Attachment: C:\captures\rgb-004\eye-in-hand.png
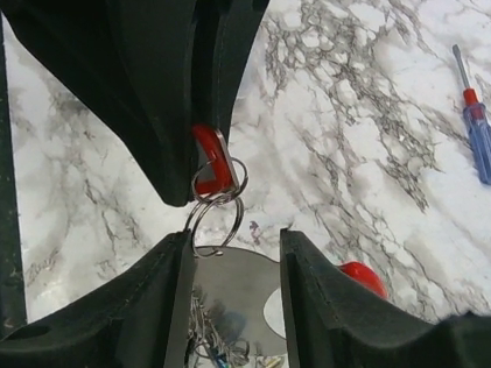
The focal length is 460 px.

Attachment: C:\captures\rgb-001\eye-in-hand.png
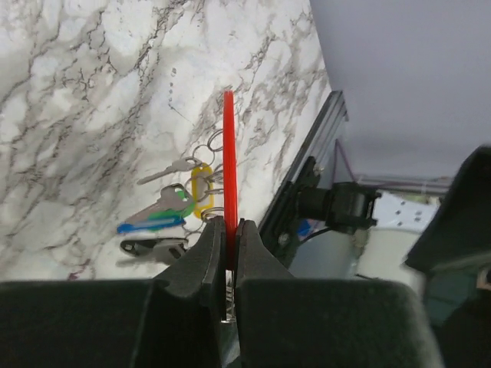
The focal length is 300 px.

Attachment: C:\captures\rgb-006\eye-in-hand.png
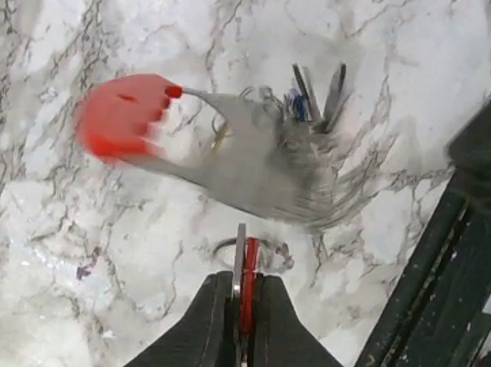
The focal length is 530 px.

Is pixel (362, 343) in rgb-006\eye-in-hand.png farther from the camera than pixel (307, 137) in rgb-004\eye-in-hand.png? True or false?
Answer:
False.
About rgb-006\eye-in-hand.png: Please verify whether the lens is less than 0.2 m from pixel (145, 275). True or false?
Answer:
False.
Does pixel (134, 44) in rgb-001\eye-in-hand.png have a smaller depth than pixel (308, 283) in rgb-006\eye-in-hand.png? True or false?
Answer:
True.
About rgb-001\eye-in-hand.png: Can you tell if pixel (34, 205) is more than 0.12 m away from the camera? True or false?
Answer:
True.
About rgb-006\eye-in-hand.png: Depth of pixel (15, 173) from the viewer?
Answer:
Approx. 0.342 m.
